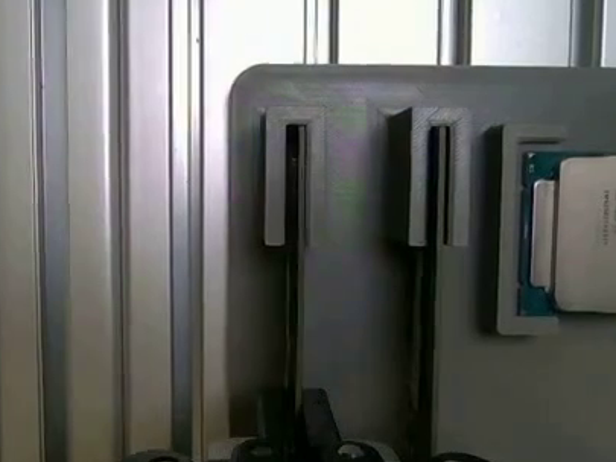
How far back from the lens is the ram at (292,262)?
approx. 17.0 cm
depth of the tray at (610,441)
approx. 18.7 cm
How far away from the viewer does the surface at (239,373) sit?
approx. 17.6 cm
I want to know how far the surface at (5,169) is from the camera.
approx. 16.9 cm
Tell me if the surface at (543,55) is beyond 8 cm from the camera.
yep
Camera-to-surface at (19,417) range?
approx. 17.2 cm
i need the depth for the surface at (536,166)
approx. 16.8 cm
